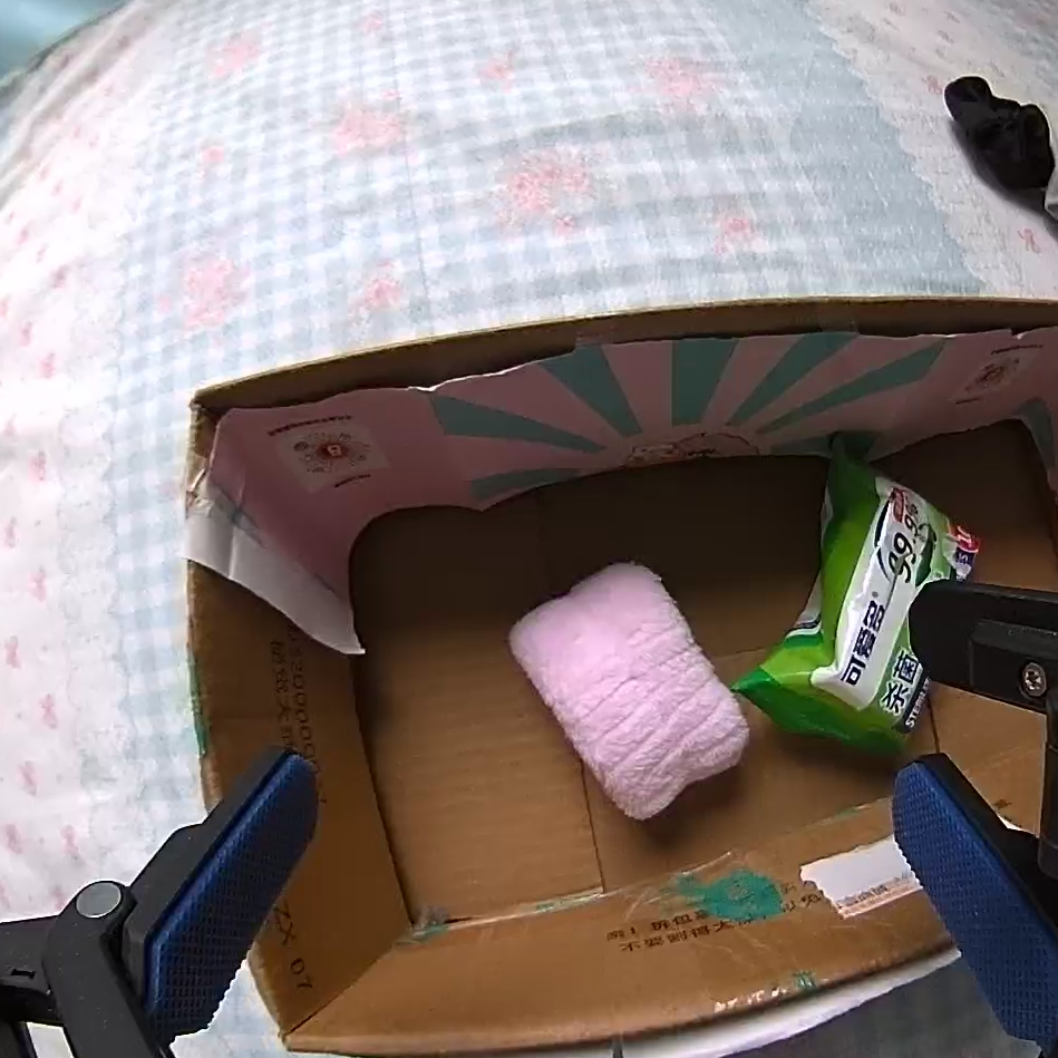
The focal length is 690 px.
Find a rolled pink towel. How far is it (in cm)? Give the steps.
Position in the image: (628, 705)
Opposite edges: (570, 591), (693, 785)
Apparent span = √((693 - 570)² + (785 - 591)²) = 230 px
True span ≈ 7.4 cm
Distance from the camera = focal length · true span / apparent span = 690 · 7.4 / 230 = 22.2 cm
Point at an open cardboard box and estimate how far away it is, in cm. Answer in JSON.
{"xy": [497, 978], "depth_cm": 16.1}
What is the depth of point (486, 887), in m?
0.226
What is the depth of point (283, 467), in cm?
19.1
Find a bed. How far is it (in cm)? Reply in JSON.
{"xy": [497, 158], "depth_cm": 29.4}
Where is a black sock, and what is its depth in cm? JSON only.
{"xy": [1005, 130], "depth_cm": 27.8}
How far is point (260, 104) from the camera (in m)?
0.303
